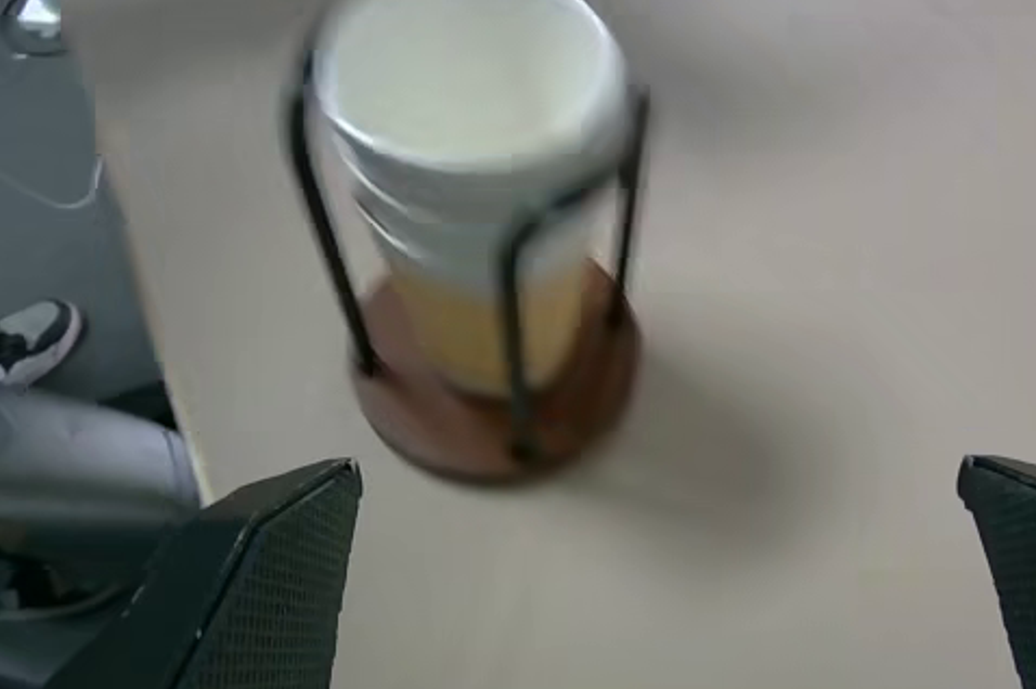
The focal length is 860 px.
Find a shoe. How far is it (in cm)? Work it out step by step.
Pixel: (29, 341)
Edges: (17, 313), (43, 375)
Size in pixels = √((43 − 17)² + (375 − 313)²) = 67 px
Actual size ≈ 9.6 cm
Distance from the camera = focal length × actual size ÷ size in pixels = 860 × 9.6 ÷ 67 = 123.2 cm
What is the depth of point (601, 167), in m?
0.197
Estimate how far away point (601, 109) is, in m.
0.196
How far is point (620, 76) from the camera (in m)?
0.204
